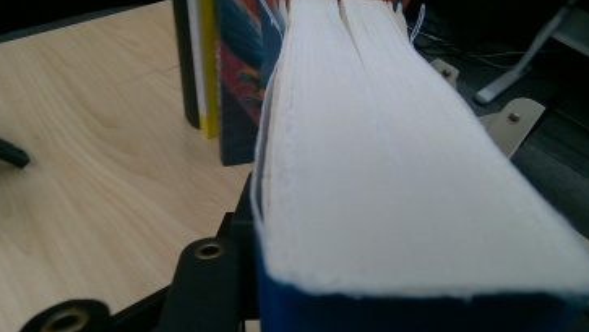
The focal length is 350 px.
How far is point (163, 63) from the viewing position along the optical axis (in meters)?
0.500

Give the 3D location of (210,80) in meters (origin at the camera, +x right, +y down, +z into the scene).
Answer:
(-0.084, -0.086, 0.354)

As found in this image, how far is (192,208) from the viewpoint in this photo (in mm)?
371

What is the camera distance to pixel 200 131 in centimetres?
43.4

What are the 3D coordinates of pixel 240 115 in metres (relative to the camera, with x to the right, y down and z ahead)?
(-0.054, -0.051, 0.362)

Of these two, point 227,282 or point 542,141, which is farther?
point 542,141

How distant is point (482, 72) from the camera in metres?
1.785

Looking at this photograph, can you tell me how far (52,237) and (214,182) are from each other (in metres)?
0.158

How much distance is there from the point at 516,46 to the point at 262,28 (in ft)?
6.692

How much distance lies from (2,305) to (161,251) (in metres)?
0.125

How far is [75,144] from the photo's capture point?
399 mm

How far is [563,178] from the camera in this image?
1.384 m

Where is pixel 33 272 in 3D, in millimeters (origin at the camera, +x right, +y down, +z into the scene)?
(-227, 93, 312)

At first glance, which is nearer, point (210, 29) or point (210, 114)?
point (210, 29)

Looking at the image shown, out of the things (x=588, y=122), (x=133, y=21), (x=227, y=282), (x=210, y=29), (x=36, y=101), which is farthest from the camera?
(x=588, y=122)

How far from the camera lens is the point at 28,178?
14.41 inches

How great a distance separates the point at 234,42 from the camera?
0.302 m

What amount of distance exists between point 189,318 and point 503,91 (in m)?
1.945

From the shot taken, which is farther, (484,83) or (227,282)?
(484,83)

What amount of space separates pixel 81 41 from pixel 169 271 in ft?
1.232

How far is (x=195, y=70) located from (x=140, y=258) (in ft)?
0.620

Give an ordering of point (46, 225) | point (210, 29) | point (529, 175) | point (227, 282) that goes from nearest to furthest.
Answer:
point (227, 282)
point (210, 29)
point (46, 225)
point (529, 175)

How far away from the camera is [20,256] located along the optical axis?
320mm
